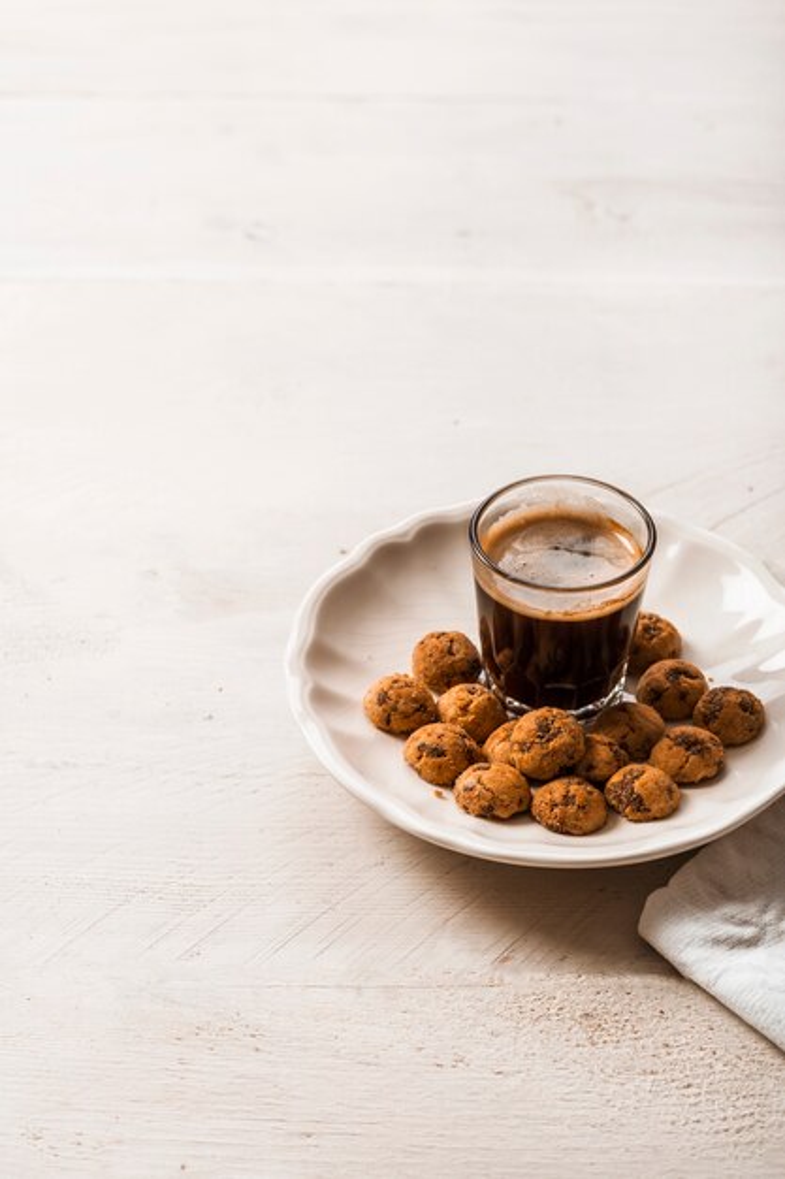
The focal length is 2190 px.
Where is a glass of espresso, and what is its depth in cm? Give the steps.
Location: (560, 590)
Endpoints: (552, 705), (565, 475)
Span in pixels = √((565 − 552)² + (705 − 475)²) = 230 px
Real span ≈ 8.3 cm
Distance = focal length × real span / span in pixels = 2190 × 8.3 / 230 = 79.0 cm
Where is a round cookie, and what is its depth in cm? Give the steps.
Location: (492, 791)
Endpoints: (456, 786), (529, 795)
Span in pixels = √((529 − 456)² + (795 − 786)²) = 74 px
Real span ≈ 2.5 cm
Distance = focal length × real span / span in pixels = 2190 × 2.5 / 74 = 74.0 cm
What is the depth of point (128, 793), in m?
0.80
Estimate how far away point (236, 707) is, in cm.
83.5
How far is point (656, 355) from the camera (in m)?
1.04
